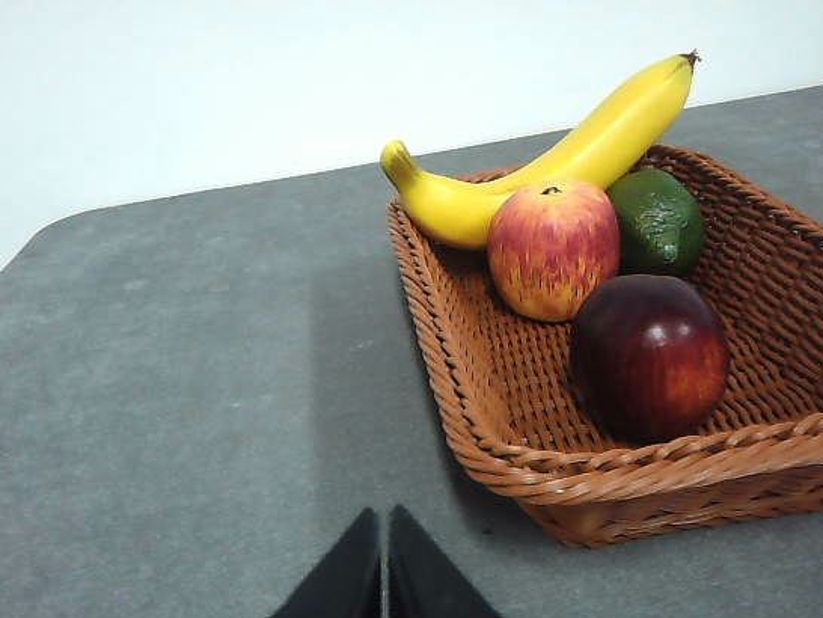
Taking depth into account, the red-and-yellow apple located at (553, 249) and the banana located at (570, 151) are 96 millimetres apart.
Comparing the banana and the plum, the more distant object is the banana.
The red-and-yellow apple is approximately 68 millimetres in width.
A string stretched from the plum located at (648, 354) to the green fruit located at (659, 222) would measure 134 millimetres.
